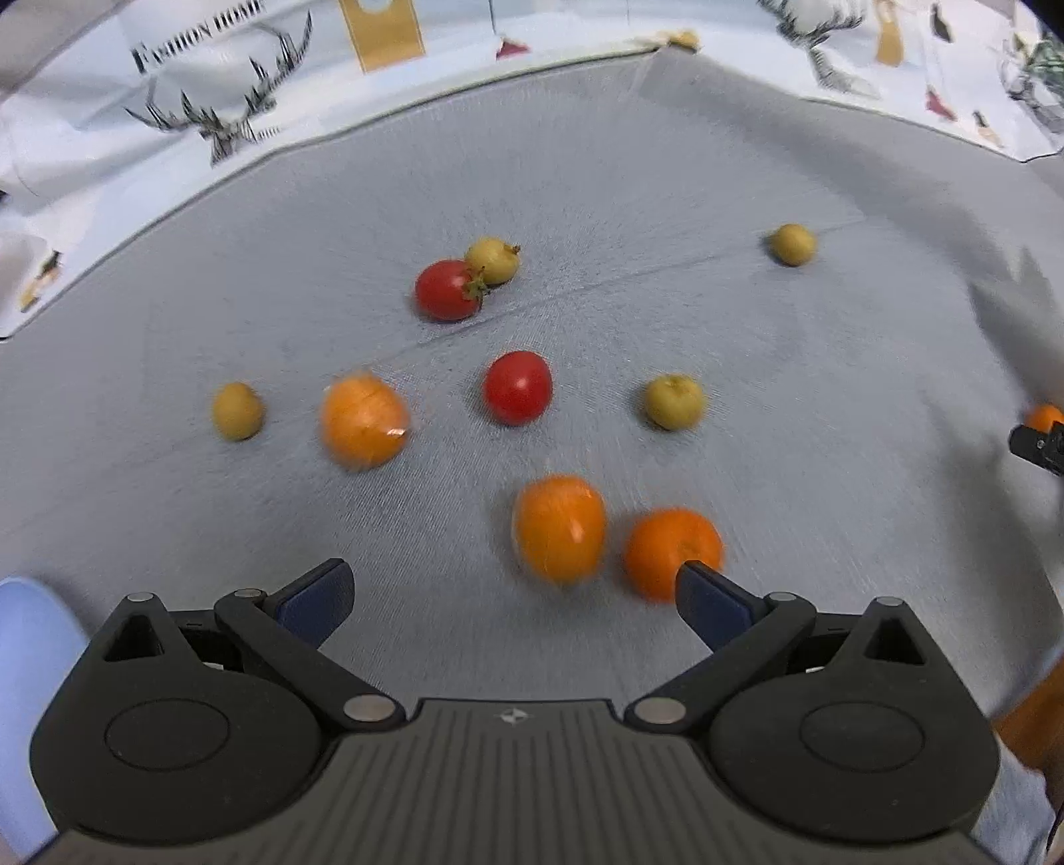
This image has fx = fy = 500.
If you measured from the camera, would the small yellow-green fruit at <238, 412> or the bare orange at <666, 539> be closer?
bare orange
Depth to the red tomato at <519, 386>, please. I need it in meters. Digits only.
0.196
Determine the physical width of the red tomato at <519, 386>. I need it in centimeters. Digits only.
2.8
